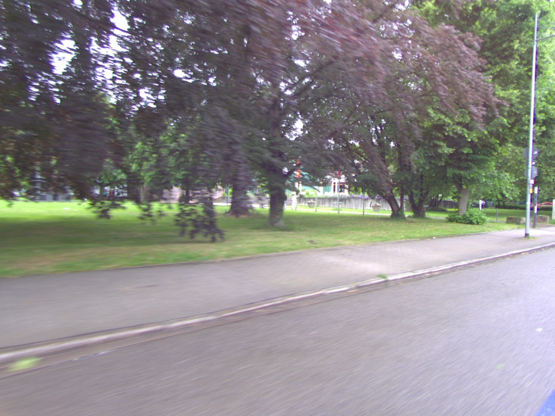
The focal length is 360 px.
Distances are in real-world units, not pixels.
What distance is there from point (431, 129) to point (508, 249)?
9.85m

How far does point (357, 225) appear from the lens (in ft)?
59.8

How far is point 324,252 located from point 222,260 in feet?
10.3

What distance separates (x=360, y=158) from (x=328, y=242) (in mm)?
16732

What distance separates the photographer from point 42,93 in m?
5.04

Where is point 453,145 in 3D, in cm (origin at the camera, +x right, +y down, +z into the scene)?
(1035, -356, 2109)

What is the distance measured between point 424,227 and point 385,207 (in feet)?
92.5

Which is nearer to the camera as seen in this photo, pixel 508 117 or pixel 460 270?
pixel 460 270

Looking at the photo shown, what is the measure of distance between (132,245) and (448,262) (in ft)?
26.1

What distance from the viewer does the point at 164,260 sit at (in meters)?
7.64

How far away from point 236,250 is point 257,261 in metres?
0.97

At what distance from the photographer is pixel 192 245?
9.29 meters

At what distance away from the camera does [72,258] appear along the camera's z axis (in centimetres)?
721

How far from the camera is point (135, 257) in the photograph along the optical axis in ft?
25.4

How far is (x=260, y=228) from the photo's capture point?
1412cm

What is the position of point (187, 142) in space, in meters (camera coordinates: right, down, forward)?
(-2.21, -1.56, 8.90)

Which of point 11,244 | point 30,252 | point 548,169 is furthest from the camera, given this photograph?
point 548,169

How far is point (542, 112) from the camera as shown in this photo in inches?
719

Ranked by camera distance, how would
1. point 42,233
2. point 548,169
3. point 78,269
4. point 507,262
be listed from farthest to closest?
1. point 548,169
2. point 42,233
3. point 507,262
4. point 78,269

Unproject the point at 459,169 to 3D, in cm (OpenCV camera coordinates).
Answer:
(1045, -212, 2062)

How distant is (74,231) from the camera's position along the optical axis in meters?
11.5

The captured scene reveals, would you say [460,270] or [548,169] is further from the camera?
[548,169]

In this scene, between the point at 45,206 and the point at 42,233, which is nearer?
the point at 42,233
